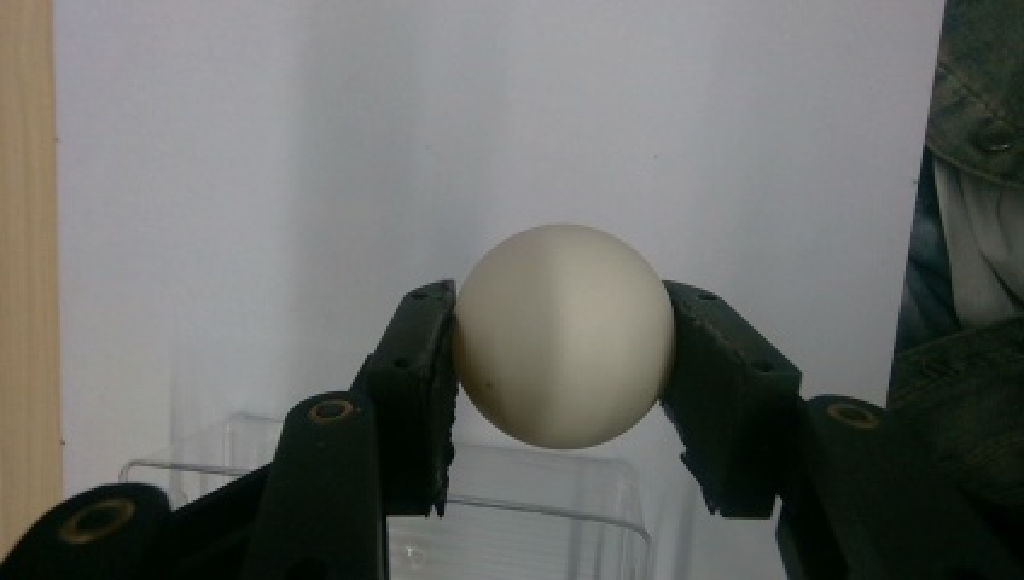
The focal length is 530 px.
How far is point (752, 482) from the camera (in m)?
0.066
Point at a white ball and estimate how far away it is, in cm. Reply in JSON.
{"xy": [563, 341], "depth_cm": 7.4}
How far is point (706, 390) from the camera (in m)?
0.072
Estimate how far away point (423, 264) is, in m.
0.309
